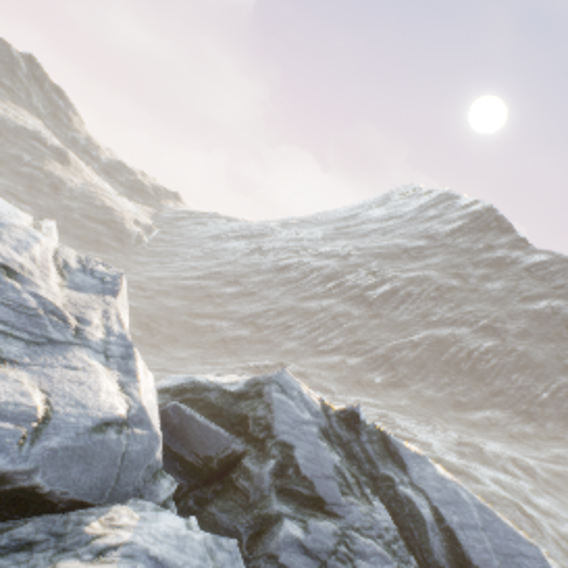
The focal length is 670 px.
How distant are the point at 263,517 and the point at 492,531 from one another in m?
7.49

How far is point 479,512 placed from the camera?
807 inches

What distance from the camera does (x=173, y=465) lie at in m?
19.6

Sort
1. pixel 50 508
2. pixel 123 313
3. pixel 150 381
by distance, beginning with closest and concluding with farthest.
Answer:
pixel 50 508, pixel 150 381, pixel 123 313

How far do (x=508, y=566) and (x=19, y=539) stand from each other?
14.0 metres

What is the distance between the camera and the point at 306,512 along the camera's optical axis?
1768cm

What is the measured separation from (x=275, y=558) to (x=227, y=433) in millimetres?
4573

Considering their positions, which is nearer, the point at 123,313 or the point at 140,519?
the point at 140,519

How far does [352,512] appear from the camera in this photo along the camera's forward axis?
59.6 feet

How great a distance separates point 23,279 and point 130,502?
6419 millimetres

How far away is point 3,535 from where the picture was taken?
40.5ft

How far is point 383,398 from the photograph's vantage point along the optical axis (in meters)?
79.1

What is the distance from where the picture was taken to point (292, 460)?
1904 centimetres

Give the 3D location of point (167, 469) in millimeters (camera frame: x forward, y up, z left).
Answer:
(19562, -5659, 3506)

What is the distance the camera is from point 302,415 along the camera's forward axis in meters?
20.5

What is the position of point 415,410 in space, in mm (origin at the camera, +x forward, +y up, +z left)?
(77149, -15255, -15216)

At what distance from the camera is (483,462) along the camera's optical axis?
57.2 metres

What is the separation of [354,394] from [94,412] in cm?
6505

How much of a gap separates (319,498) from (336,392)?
191 ft

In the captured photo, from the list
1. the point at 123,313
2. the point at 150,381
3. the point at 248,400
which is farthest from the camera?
the point at 248,400

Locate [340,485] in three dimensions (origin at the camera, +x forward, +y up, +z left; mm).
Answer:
(18763, -5885, -1594)
